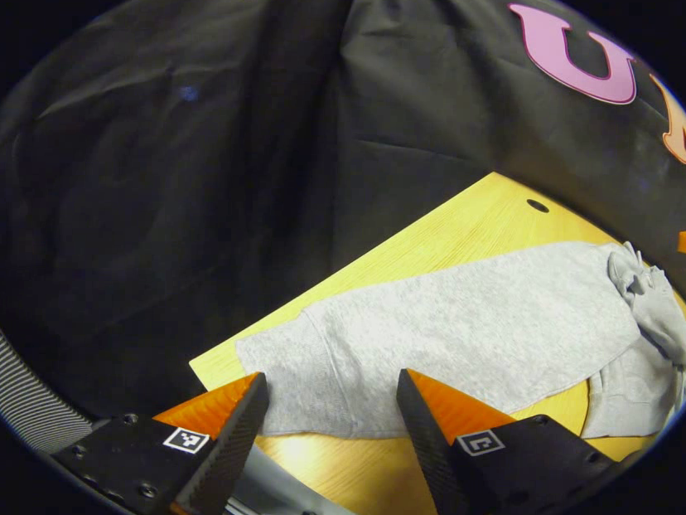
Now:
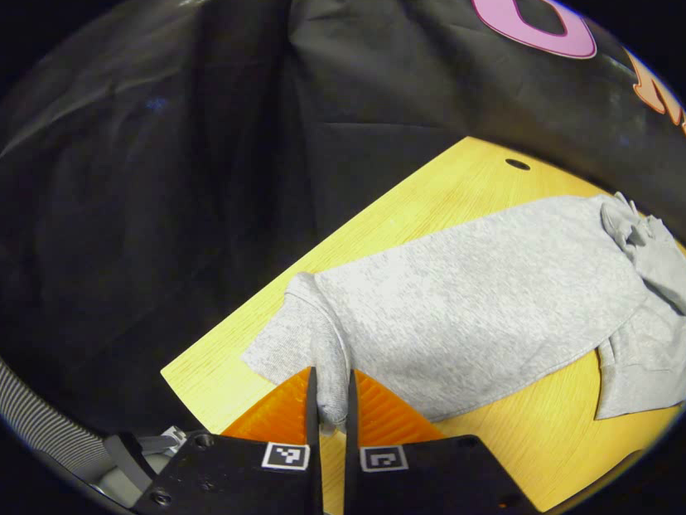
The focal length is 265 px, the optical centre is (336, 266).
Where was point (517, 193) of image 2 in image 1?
[535, 235]
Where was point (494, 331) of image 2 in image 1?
[503, 356]
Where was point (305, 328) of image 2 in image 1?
[343, 337]
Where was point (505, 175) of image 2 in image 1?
[526, 215]
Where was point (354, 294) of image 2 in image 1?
[387, 311]
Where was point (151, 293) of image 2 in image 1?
[166, 281]
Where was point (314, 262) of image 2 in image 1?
[349, 278]
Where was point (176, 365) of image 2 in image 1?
[207, 358]
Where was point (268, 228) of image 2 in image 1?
[289, 235]
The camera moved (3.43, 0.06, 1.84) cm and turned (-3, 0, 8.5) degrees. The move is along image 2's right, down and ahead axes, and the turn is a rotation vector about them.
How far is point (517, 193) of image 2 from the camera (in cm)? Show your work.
In image 1: (535, 235)
Lens distortion: too large to triangulate
Depth by eye ≈ 30.9 cm
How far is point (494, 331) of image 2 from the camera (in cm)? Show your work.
In image 1: (503, 356)
Lens distortion: too large to triangulate
Depth by eye ≈ 16.0 cm
